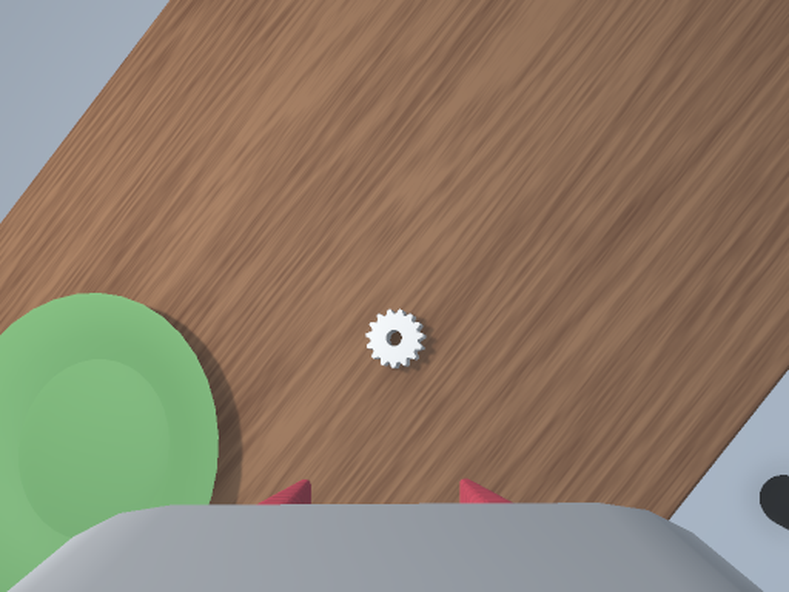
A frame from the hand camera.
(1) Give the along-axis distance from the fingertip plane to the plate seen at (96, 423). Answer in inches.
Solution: approximately 12.9 inches
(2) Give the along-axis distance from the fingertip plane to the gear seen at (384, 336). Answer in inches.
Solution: approximately 10.8 inches
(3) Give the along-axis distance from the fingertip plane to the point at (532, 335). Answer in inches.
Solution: approximately 10.3 inches
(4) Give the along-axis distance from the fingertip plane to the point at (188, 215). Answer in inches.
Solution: approximately 13.6 inches
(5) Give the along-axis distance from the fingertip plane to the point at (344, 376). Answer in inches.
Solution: approximately 11.3 inches
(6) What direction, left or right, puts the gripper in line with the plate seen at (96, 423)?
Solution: left
